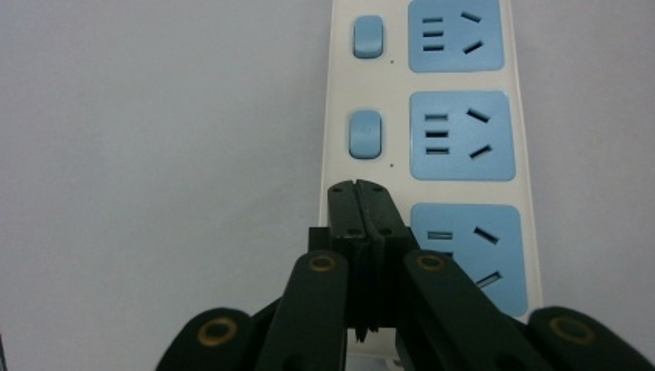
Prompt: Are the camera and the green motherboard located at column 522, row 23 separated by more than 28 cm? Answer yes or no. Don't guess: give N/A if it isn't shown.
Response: N/A

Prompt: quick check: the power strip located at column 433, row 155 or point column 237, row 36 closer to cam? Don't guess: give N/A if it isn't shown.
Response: The power strip located at column 433, row 155.

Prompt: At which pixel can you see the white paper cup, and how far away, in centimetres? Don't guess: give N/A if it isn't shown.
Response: N/A

